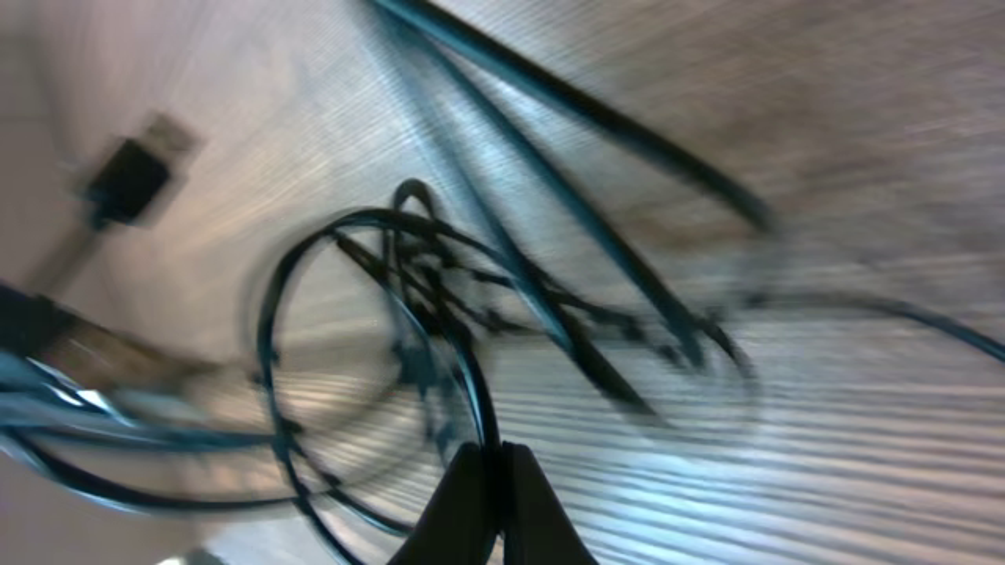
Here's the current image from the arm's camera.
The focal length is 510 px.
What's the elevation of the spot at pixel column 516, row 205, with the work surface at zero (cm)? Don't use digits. Zero centimetres.
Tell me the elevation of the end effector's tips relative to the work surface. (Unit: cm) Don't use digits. Eleven centimetres.
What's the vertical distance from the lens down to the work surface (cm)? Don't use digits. Seventeen centimetres.
